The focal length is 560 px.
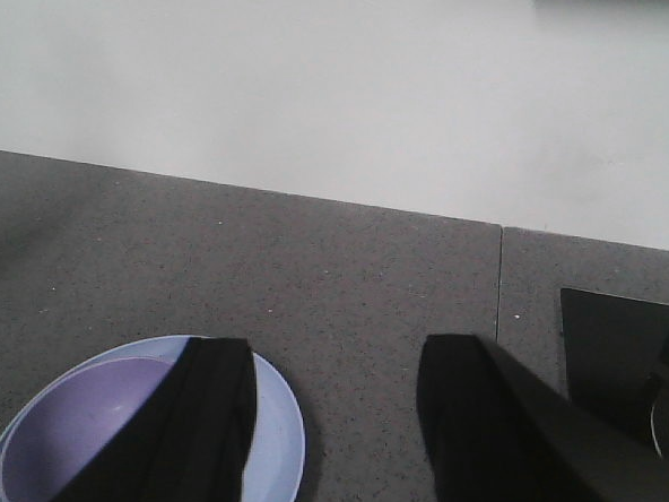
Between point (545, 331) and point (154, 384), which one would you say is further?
point (545, 331)

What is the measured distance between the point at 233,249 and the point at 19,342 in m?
0.228

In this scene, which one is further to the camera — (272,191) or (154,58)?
(272,191)

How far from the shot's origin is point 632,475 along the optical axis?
0.065 meters

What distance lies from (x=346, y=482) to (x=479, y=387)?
1.210 feet

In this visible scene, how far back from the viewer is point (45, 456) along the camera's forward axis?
1.375ft

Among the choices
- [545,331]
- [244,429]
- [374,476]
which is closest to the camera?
[244,429]

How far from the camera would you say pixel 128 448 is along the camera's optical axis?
0.074 meters

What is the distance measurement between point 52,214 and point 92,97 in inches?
6.45

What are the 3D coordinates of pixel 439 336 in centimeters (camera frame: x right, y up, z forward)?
(2.0, -1.7, 11.0)

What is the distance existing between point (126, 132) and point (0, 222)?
0.622 feet

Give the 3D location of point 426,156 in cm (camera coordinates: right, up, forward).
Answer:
(10.9, 11.2, 66.2)

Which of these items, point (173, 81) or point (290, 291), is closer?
point (290, 291)

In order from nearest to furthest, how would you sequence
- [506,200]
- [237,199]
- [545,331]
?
[545,331] < [506,200] < [237,199]

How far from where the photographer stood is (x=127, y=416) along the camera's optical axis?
470 mm

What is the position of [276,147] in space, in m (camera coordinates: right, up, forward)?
(-0.075, 0.132, 0.711)

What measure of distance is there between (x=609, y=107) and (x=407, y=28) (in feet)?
0.733

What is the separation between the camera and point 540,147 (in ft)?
2.034

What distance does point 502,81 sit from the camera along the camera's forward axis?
589mm

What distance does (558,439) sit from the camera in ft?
0.235

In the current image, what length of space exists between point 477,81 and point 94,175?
0.529 meters

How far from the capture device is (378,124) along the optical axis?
655mm

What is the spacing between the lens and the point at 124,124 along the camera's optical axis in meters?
0.754
